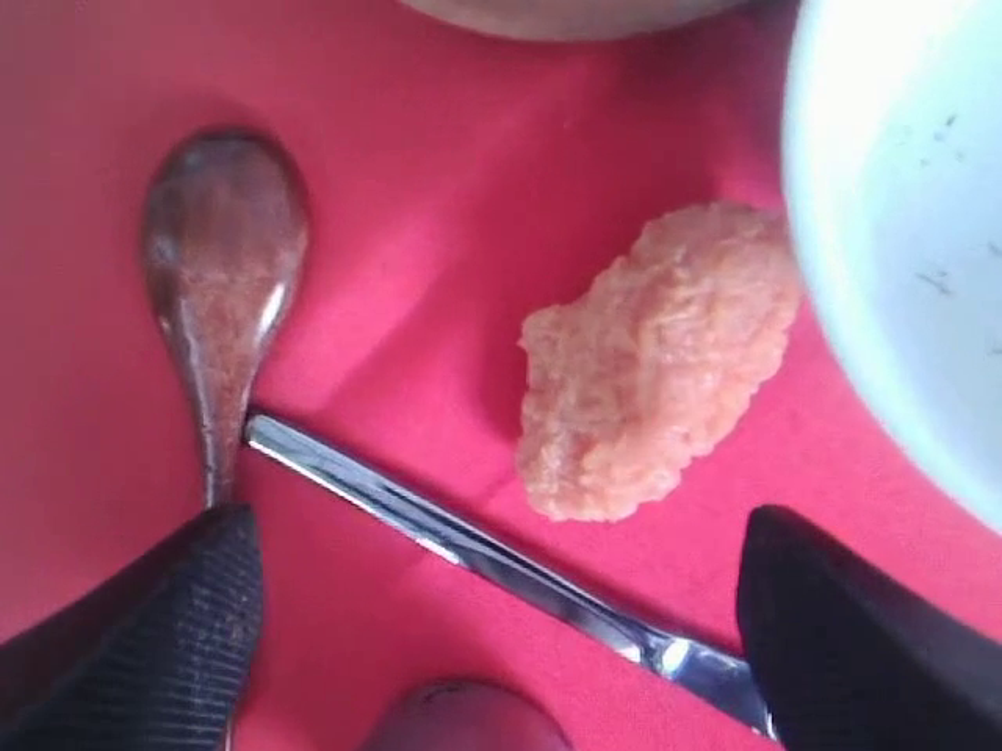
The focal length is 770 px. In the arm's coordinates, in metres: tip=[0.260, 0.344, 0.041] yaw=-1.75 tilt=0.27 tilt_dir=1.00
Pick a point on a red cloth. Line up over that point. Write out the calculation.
Red cloth: at (481, 172)
Going straight down, the gripper lands at: (546, 475)
Offset right in the picture ≈ -0.020 m
Offset up in the picture ≈ 0.056 m
Picture right, in the arm's axes = (cos(yaw), sin(yaw)) = (cos(-1.75), sin(-1.75)) = (-0.178, -0.984)
Picture up, in the arm's axes = (-sin(yaw), cos(yaw)) = (0.984, -0.178)
Move = offset right · picture right + offset up · picture up = -0.020 · (-0.178, -0.984) + 0.056 · (0.984, -0.178) = (0.059, 0.010) m
Target = tip + move = (0.260, 0.344) + (0.059, 0.010) = (0.319, 0.354) m
Distance to move = √(0.059² + 0.010²) = 0.060 m
Lined up before the move (within 0.02 m)? 0.060 ≥ 0.02, so no
